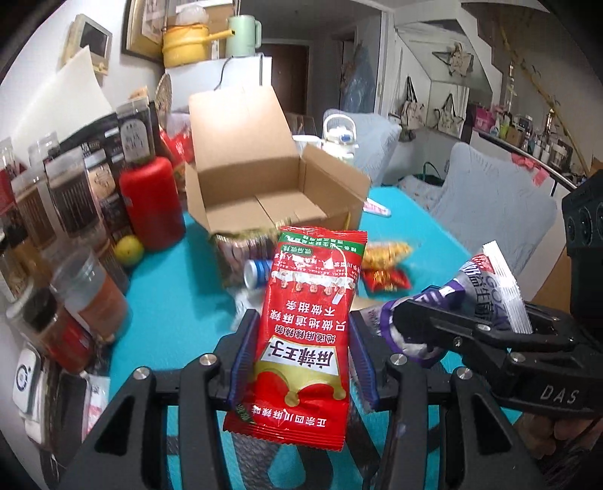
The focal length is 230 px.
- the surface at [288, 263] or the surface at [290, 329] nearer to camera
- The surface at [290, 329]
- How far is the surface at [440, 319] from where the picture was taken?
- 3.6 in
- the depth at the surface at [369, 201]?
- 20.1 in
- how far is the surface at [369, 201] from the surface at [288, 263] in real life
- 17.0 in
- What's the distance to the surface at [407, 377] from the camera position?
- 2.6 in
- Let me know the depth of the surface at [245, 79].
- 32.5 in
